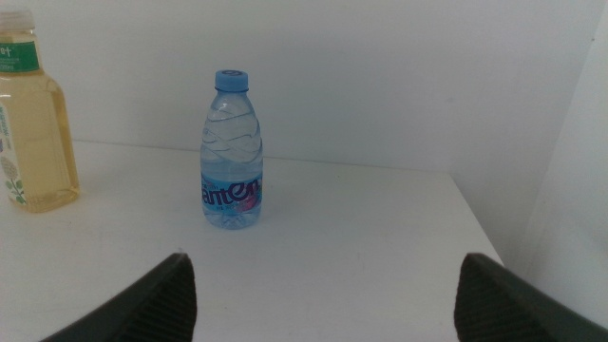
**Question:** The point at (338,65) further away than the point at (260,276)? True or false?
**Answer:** True

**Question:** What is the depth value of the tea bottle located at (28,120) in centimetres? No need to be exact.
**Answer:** 42 cm

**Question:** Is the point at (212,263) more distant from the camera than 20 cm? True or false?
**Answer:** True

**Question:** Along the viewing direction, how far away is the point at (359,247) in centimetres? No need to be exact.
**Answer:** 45 cm

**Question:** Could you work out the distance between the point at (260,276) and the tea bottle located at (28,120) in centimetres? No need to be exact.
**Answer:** 27 cm

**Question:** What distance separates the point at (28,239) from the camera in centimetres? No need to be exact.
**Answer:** 42 cm

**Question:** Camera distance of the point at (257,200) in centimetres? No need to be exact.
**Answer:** 47 cm

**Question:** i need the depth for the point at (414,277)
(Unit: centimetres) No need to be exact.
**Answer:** 42 cm

